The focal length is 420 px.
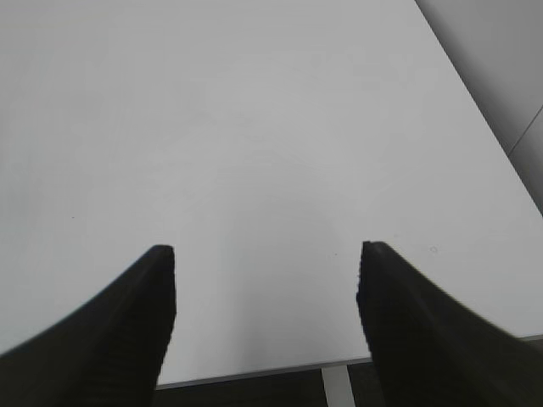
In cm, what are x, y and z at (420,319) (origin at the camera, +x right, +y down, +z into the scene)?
(2.8, 2.5, 8.1)

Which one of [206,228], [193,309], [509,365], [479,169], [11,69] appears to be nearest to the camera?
[509,365]

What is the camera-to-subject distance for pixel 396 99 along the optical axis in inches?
19.97

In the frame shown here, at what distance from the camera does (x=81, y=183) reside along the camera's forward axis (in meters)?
0.421

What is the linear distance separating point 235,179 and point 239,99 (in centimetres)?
12.0

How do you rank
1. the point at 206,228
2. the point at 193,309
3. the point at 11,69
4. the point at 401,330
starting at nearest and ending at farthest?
the point at 401,330 < the point at 193,309 < the point at 206,228 < the point at 11,69

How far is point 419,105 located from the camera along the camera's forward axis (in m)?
0.502

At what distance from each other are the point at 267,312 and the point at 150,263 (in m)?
0.262

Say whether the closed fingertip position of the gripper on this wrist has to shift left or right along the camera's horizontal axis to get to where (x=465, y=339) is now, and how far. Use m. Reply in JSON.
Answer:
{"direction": "right", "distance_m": 0.034}

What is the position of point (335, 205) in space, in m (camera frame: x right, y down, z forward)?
(0.062, 0.017, 0.413)

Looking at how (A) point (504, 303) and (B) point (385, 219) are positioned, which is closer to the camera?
(A) point (504, 303)

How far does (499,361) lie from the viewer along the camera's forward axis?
66 millimetres

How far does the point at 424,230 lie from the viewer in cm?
39.9

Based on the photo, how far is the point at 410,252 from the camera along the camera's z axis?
0.385 metres

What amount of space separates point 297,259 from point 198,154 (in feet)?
0.524

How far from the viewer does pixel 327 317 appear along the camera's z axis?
34.8cm

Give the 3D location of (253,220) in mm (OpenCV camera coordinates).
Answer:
(-19, 31, 401)

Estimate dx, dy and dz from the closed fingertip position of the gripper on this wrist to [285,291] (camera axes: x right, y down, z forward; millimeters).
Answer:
(12, 64, 239)

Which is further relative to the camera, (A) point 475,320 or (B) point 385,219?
(B) point 385,219

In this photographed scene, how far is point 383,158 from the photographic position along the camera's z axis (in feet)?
1.480

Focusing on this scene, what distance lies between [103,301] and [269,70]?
1.576 ft

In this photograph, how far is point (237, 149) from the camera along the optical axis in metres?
0.453

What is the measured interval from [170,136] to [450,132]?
31.6 cm

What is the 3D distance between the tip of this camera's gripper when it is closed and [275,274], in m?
0.253

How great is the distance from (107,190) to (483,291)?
1.188ft

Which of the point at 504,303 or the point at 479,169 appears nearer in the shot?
the point at 504,303

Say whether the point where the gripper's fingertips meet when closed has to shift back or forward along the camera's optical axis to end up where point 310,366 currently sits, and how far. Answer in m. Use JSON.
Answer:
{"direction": "forward", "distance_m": 0.206}
